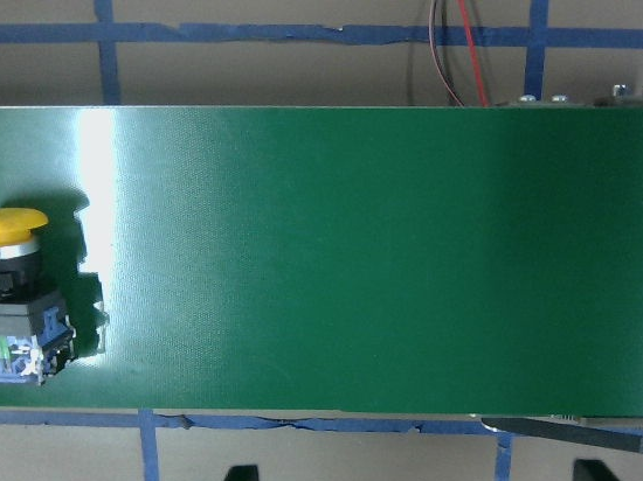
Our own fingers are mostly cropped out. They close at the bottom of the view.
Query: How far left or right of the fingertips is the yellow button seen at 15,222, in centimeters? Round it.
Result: left: 17
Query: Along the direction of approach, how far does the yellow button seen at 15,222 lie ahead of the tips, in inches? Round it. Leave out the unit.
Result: 4
